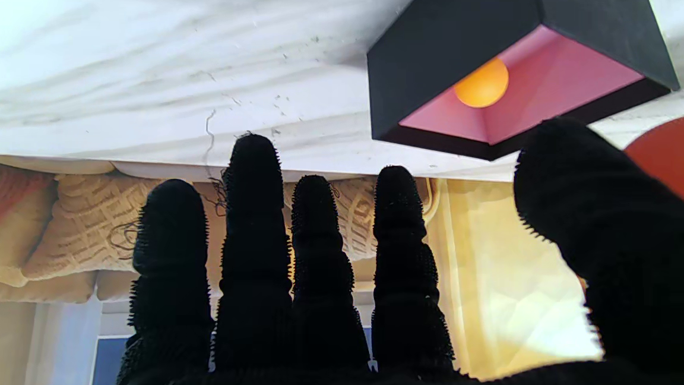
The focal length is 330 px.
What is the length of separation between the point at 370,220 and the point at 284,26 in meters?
0.446

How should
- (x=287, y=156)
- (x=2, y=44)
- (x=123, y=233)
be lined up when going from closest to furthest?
(x=2, y=44)
(x=287, y=156)
(x=123, y=233)

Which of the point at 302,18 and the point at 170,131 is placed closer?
the point at 302,18

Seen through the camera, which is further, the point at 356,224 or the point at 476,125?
the point at 356,224

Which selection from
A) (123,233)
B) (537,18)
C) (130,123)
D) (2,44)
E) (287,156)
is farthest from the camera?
(123,233)

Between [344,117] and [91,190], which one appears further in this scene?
[91,190]

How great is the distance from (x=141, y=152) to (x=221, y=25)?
11.27 inches

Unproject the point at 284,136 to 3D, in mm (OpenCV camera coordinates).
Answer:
(-72, -70, 401)

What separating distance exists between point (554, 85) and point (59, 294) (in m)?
0.720

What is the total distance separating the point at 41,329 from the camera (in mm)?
488

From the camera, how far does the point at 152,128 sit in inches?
14.20

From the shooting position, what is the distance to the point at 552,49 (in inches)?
9.85

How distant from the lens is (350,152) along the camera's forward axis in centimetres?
46.5

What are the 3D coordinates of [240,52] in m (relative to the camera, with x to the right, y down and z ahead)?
(-0.079, -0.108, 0.249)

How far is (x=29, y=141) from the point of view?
0.373 m

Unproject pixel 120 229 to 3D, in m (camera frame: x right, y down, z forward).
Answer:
(-0.391, 0.064, 0.550)

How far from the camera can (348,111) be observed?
350mm

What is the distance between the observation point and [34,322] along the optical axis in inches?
19.24

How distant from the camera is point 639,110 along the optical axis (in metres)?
0.383

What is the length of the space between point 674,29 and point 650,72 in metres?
0.127

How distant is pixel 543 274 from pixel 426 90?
25.15 inches

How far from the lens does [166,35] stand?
0.227m
